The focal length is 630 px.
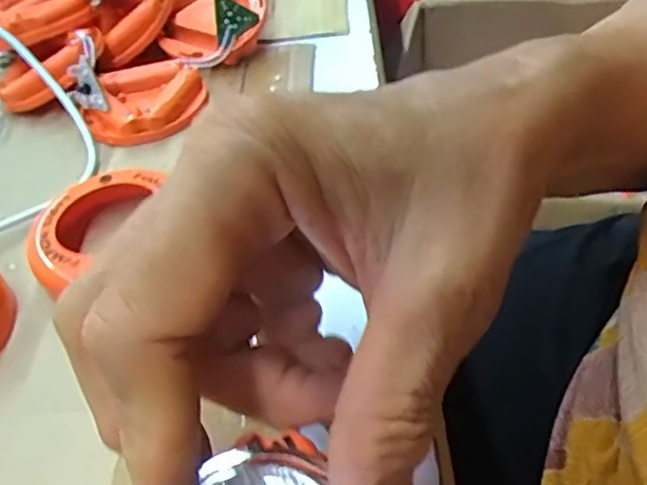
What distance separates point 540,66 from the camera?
0.177 meters

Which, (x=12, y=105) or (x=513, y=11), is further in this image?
(x=513, y=11)

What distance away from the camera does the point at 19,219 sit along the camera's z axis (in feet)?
0.886

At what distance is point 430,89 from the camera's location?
0.153 metres

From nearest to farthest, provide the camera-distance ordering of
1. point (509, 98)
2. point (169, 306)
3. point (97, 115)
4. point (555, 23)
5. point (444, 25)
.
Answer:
point (169, 306)
point (509, 98)
point (97, 115)
point (444, 25)
point (555, 23)

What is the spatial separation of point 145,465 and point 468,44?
0.877 metres

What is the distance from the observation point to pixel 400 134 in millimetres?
141

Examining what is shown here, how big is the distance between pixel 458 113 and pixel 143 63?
0.250 m

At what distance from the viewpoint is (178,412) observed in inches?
5.06

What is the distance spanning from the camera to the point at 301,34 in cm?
37.4

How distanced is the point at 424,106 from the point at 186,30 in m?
0.241

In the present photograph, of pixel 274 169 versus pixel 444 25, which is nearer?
pixel 274 169

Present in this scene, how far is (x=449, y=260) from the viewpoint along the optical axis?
5.32 inches

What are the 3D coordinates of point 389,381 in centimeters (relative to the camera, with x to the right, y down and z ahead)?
(1.4, 3.0, 13.5)

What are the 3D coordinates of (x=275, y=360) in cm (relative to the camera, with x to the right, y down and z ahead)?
(-1.3, 3.2, 17.4)

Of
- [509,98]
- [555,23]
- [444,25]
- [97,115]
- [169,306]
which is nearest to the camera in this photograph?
[169,306]

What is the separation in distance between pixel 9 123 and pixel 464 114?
0.274 meters

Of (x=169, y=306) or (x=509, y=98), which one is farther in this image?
(x=509, y=98)

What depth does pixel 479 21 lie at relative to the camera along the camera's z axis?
2.937ft

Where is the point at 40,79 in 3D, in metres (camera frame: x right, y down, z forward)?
(-0.141, -0.081, 0.314)

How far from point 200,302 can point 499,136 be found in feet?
0.253

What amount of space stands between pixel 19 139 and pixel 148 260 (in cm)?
24.9

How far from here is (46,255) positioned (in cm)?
23.6
